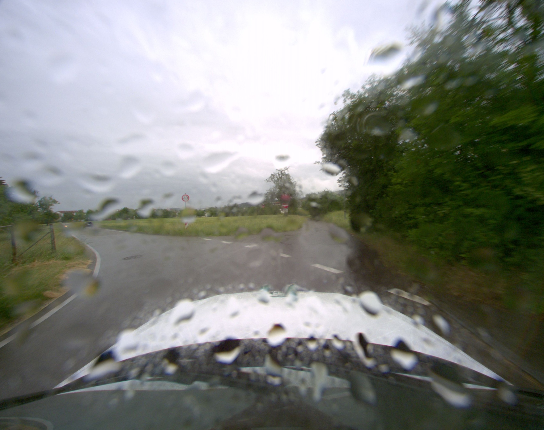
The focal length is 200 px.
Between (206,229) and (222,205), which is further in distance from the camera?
(222,205)

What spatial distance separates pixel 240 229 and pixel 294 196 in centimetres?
2420

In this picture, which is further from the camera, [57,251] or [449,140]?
[57,251]

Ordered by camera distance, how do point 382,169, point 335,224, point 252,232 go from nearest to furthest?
1. point 382,169
2. point 252,232
3. point 335,224

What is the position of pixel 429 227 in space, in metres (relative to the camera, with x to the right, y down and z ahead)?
(3.53, 0.32, 4.68)

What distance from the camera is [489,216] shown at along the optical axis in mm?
3198

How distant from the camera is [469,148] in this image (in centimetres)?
361

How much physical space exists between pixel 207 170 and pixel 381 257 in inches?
587

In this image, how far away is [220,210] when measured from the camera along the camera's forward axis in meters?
17.6

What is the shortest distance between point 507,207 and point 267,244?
8183 millimetres

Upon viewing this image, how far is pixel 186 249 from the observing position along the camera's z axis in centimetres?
956

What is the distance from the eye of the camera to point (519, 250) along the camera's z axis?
3092 millimetres

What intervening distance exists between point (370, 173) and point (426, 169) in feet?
13.1

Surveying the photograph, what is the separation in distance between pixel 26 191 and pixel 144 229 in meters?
38.7

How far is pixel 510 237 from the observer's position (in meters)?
3.33

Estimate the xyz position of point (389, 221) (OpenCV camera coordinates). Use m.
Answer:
(4.05, 0.28, 7.25)

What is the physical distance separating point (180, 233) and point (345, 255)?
13552 mm

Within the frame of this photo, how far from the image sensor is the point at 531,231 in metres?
2.97

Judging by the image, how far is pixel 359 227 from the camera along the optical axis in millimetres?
11717

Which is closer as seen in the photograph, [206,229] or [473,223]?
[473,223]

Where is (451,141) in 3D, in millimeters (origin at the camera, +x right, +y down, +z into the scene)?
(3206, -1301, 3706)

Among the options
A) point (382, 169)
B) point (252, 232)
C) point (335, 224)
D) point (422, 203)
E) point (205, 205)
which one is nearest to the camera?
point (422, 203)

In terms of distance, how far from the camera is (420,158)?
14.5 ft
